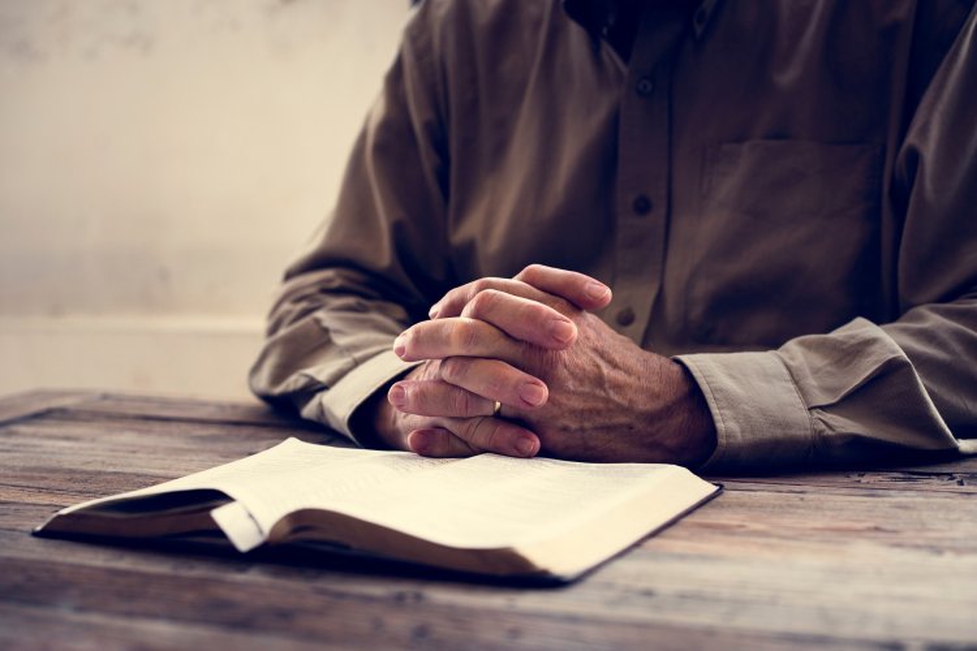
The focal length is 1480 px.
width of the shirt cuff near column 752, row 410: 7cm
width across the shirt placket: 4cm
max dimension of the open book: 32cm
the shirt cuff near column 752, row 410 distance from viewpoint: 86cm
